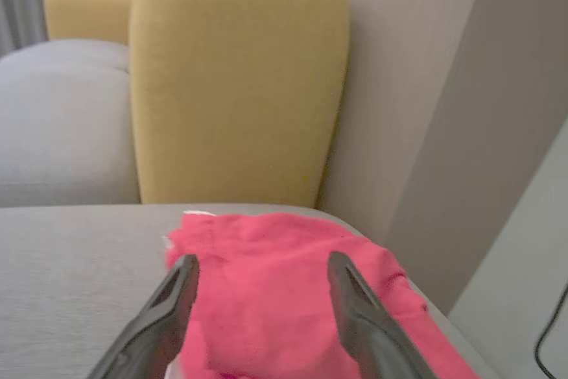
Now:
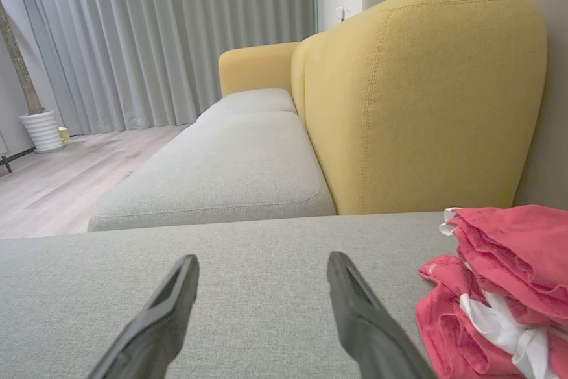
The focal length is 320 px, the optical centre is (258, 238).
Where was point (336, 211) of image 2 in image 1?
[137, 192]
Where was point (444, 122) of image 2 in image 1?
[242, 99]
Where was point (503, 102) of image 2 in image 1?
[303, 84]
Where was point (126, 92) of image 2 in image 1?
out of view
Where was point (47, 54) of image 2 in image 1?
out of view
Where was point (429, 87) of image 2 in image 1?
[222, 51]
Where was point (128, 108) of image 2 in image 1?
out of view
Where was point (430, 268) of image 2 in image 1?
hidden
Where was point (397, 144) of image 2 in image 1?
[190, 119]
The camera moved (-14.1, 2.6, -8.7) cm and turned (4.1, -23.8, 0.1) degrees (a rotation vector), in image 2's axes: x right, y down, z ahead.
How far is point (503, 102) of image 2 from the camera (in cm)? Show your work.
In image 1: (303, 84)
Lens distortion: too large to triangulate
Depth ≈ 48.7 cm
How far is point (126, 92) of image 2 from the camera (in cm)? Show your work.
In image 1: out of view, so can't triangulate
Depth ≈ 363.0 cm
